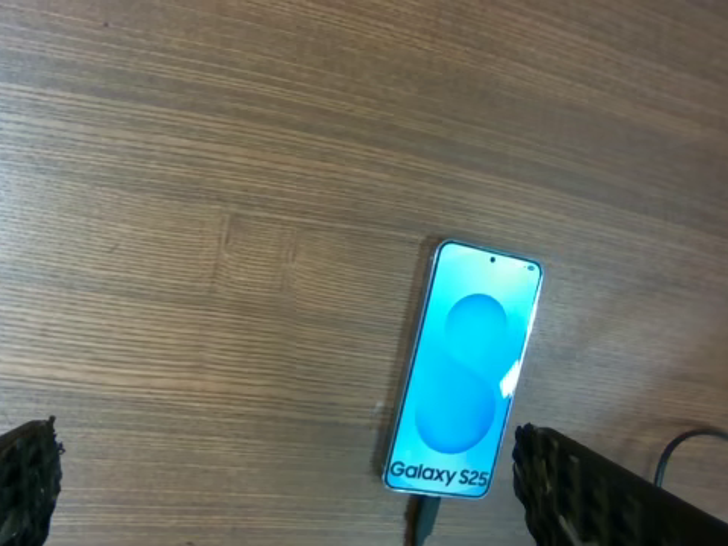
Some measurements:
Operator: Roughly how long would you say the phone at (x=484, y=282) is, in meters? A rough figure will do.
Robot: 0.14 meters
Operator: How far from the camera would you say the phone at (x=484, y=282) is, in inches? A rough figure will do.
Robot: 11 inches
